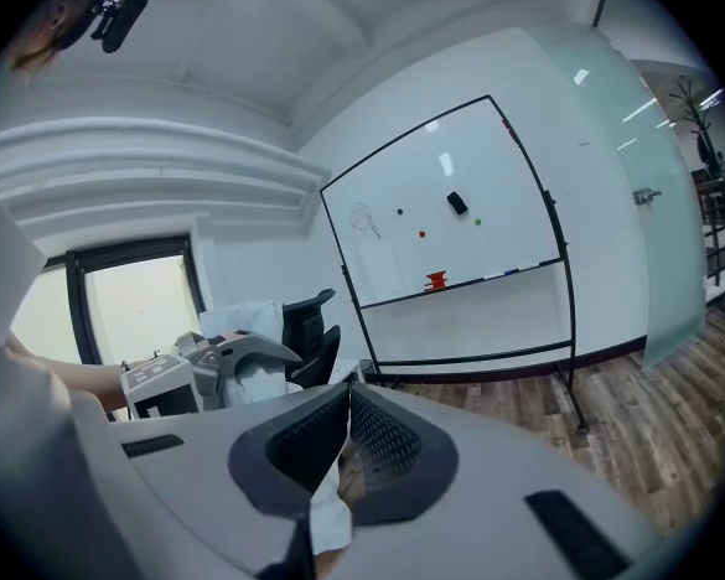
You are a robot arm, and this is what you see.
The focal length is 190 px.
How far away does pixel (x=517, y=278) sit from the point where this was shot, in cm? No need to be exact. Around 98 cm.
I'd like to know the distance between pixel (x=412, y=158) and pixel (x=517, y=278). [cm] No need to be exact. Around 94 cm.
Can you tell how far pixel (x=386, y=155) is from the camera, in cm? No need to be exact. Around 96 cm.
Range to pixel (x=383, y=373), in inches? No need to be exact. Around 67 in.
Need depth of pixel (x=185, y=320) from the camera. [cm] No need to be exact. Around 104 cm.
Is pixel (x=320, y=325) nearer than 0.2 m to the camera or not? No.
